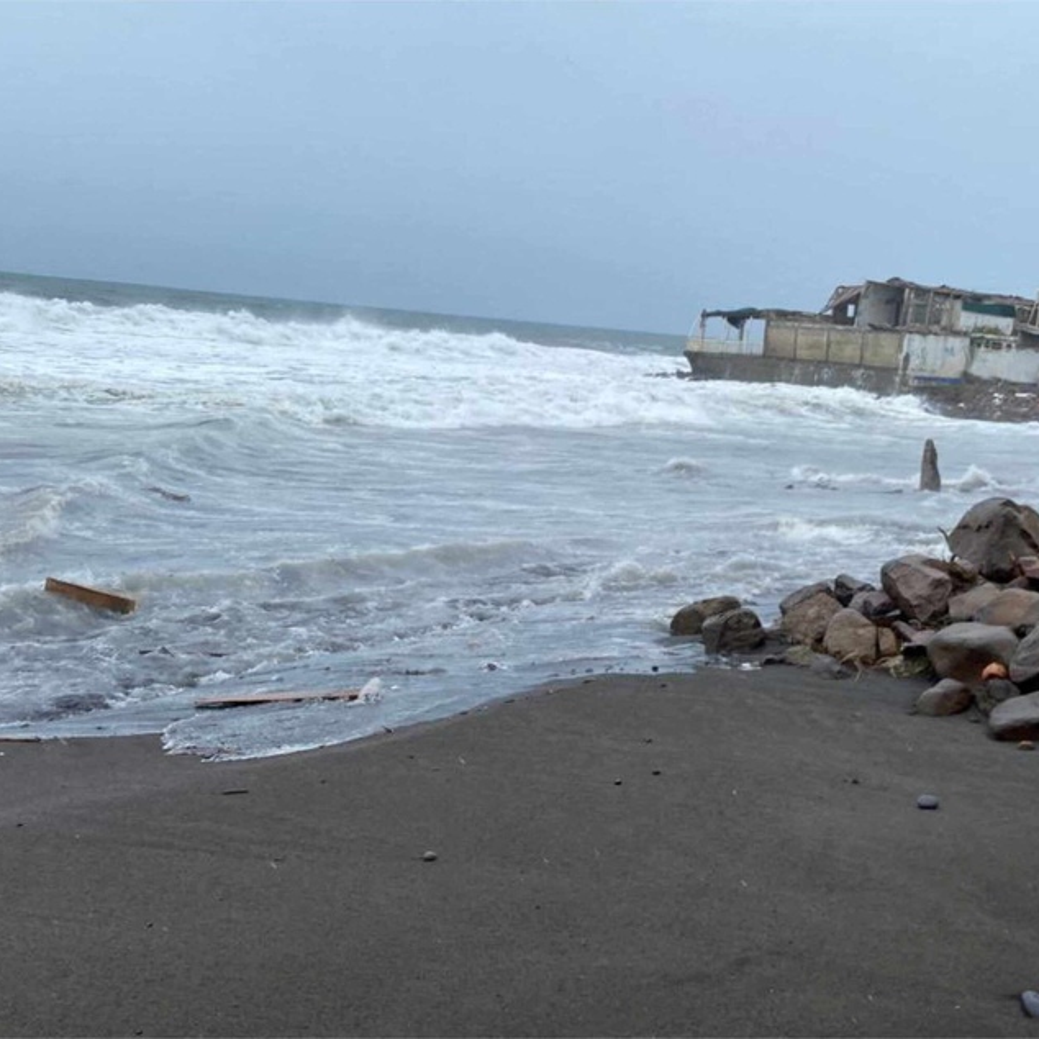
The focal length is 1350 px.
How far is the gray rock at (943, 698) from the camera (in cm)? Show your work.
Endpoints: (915, 700), (973, 696)
Actual span ≈ 31.8 cm
Apparent span = √((973 - 915)² + (700 - 696)²) = 58 px
Distance from the camera = focal length × actual span / apparent span = 1350 × 31.8 / 58 = 740.2 cm
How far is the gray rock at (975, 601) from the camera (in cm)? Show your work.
Endpoints: (946, 616), (1003, 587)
Actual span ≈ 42.1 cm
Apparent span = √((1003 - 946)² + (616 - 587)²) = 64 px
Distance from the camera = focal length × actual span / apparent span = 1350 × 42.1 / 64 = 888.0 cm
